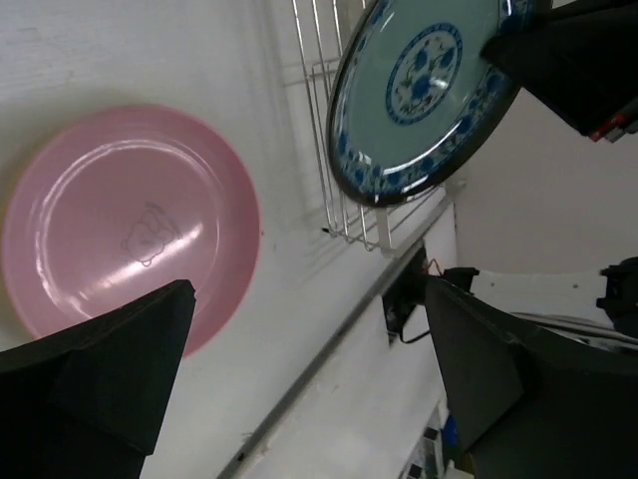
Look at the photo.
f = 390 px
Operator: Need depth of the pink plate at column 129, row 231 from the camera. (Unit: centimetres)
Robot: 28.9 cm
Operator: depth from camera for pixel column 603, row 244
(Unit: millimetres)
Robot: 811 mm
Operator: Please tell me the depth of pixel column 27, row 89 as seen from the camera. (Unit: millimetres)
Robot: 239 mm
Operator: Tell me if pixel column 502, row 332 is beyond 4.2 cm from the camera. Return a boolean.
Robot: true
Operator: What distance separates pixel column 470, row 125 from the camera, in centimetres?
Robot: 24.6 cm
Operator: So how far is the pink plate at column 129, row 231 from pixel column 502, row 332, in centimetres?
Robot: 27.4 cm
